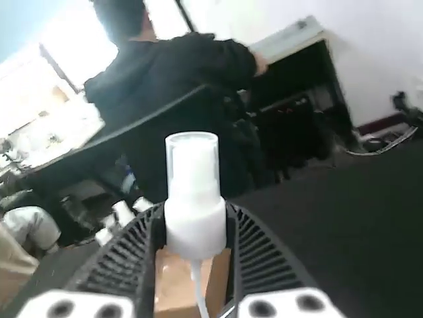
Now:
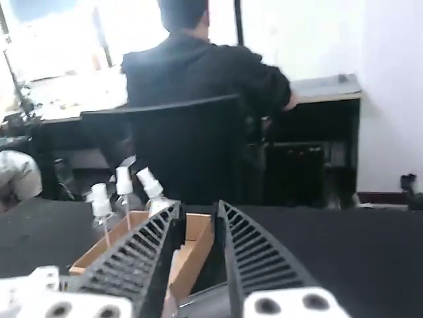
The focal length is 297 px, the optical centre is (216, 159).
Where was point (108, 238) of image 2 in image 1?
hidden
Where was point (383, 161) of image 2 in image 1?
[369, 88]
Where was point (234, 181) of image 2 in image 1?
[233, 167]
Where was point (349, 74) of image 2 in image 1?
[307, 17]
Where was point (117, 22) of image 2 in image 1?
[67, 47]
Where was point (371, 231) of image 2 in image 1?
[372, 178]
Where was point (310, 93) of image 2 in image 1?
[276, 50]
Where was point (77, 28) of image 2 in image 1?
[31, 68]
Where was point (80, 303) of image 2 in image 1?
on the gripper
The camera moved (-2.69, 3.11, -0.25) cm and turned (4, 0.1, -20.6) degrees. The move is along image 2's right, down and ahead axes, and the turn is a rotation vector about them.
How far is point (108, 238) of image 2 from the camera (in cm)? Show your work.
Match in image 1: hidden, so can't triangulate
Depth by eye ~ 44.6 cm
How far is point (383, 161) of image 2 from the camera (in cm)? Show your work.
Match in image 1: (369, 88)
Lens distortion: small
With the camera's turn undone = (369, 88) rotated by (-4, -0.1, 20.6) degrees = (379, 167)
Shift in y = 167 - 161 = 6 px, too small to triangulate
Depth by eye ~ 144.7 cm
